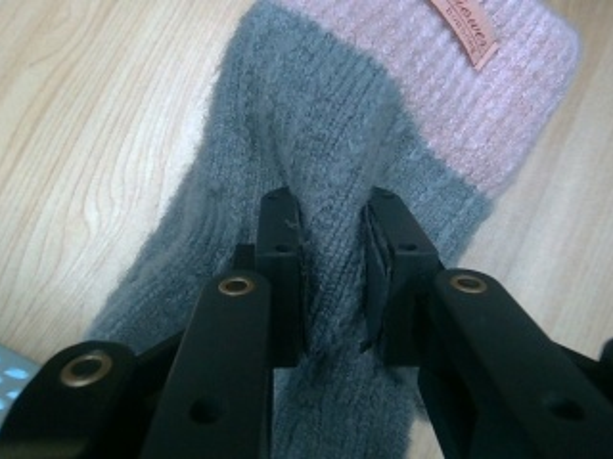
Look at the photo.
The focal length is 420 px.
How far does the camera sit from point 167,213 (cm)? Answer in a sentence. Point 167,213 lies at roughly 20.4 cm from the camera.
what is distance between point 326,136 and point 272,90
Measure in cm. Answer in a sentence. The Euclidean distance from point 326,136 to point 272,90 measures 2.0 cm.
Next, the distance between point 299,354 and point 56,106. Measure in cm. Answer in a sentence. The real-world distance between point 299,354 and point 56,106 is approximately 20.7 cm.
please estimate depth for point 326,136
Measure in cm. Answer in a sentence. Point 326,136 appears at a camera distance of 10.2 cm.
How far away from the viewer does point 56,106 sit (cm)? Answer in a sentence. The distance from the camera to point 56,106 is 21.8 cm.
